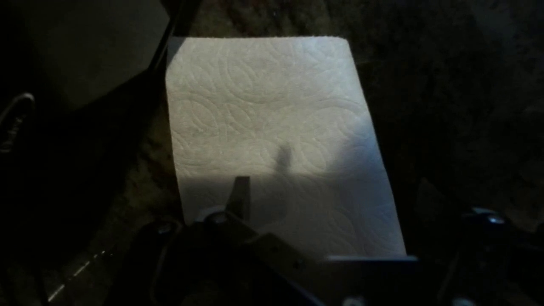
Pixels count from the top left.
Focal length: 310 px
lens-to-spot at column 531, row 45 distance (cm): 21
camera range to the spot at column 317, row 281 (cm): 8
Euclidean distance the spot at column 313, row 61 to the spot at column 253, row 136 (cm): 7
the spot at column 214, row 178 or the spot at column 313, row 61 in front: spot at column 313, row 61
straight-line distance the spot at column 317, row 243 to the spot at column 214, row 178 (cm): 10
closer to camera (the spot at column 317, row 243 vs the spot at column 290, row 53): spot at column 290, row 53
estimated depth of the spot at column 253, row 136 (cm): 23
